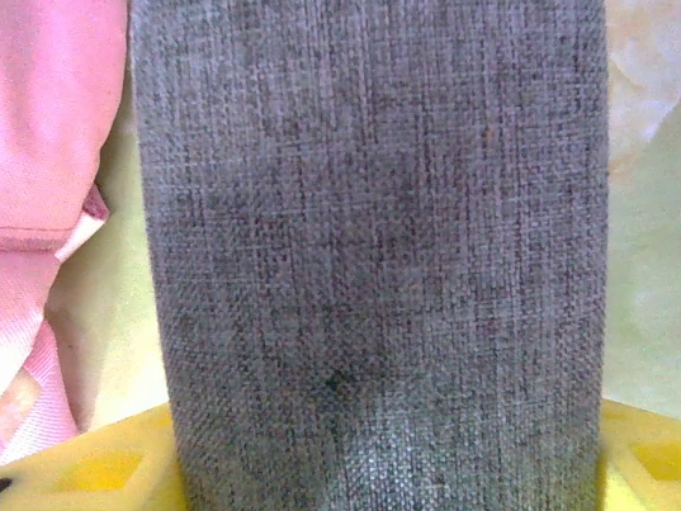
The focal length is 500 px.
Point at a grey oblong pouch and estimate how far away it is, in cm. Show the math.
Position in the image: (368, 211)
Edge pixels: (147, 223), (606, 223)
Size in pixels = 606 − 147 = 459 px
Actual size ≈ 5.6 cm
Distance = focal length × actual size / size in pixels = 500 × 5.6 / 459 = 6.1 cm
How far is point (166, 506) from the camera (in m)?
0.064
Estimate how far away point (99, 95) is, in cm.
15.3
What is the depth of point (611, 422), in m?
0.075
